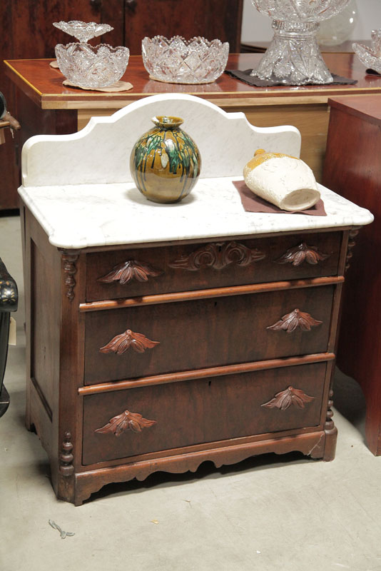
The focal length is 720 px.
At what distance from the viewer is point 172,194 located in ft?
6.15

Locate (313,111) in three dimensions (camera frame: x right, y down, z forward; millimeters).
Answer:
(402, -567, 2359)

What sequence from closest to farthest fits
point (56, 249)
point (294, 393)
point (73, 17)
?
point (56, 249), point (294, 393), point (73, 17)

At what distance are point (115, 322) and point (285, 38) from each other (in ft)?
3.94

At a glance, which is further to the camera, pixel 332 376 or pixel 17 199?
pixel 17 199

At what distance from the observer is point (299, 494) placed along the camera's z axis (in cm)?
204

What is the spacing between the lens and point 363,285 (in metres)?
2.22

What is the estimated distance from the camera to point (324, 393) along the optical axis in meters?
2.11

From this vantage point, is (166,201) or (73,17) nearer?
(166,201)

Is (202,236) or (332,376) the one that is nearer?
(202,236)

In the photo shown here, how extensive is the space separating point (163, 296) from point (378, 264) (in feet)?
2.32

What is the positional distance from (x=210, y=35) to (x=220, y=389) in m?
2.73

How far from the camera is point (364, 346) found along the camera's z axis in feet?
7.37

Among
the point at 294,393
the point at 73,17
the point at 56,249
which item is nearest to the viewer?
the point at 56,249

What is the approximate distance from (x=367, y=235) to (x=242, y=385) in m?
0.60

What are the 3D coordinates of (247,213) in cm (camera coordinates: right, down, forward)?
(15, -19, 188)

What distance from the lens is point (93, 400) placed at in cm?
184

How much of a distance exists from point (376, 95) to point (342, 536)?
1354mm

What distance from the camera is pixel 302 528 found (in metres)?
1.91

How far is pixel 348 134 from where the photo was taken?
2188 millimetres

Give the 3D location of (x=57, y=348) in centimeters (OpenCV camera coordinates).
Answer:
(-34, 16, 183)

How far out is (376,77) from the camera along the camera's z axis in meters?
2.62

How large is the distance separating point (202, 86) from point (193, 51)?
11cm
